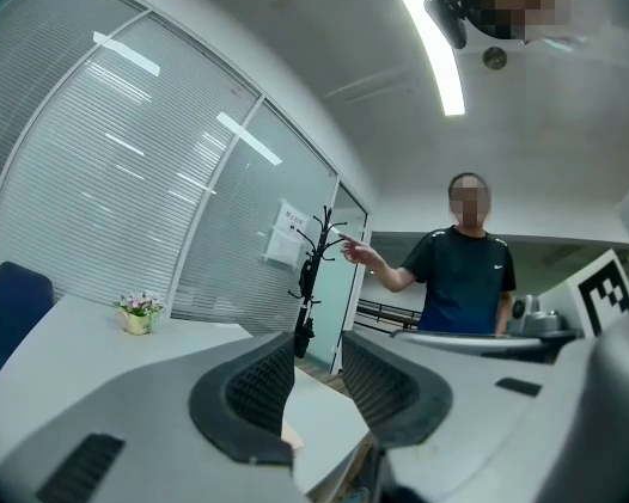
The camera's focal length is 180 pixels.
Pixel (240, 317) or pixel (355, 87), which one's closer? pixel (240, 317)
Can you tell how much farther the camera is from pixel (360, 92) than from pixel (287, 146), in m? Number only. 0.42
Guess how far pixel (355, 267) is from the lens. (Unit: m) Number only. 2.37
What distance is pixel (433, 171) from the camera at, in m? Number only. 2.22
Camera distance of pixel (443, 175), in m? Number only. 2.11
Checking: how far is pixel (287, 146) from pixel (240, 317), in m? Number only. 1.36
